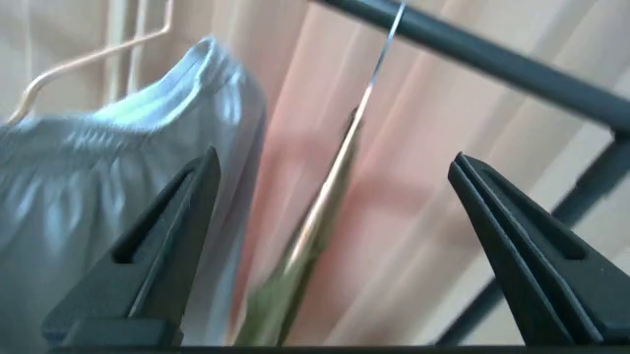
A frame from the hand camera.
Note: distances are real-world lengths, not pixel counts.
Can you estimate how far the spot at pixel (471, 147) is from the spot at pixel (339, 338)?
about 57.2 centimetres
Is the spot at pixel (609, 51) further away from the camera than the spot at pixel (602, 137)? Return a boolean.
false
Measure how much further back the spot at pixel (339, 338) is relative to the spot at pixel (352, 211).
about 19.5 centimetres
